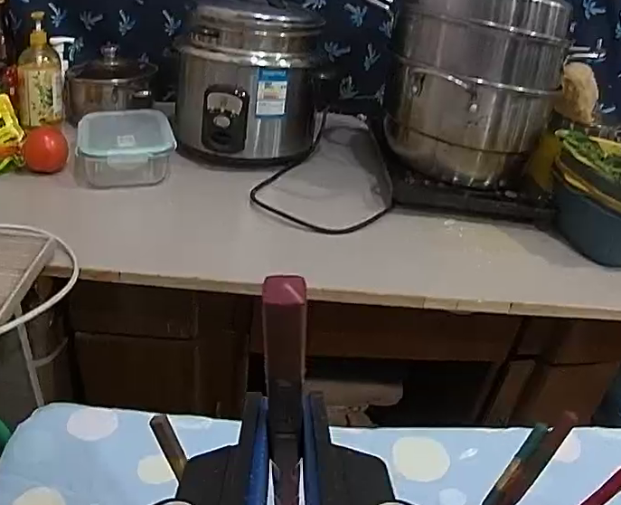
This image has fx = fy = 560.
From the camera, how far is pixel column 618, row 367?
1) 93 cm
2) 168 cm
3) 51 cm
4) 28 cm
1
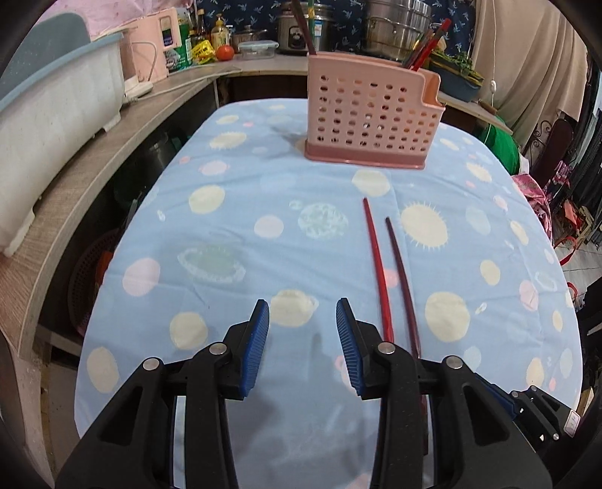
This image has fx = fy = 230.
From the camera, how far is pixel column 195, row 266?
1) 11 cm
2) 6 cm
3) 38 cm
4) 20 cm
4
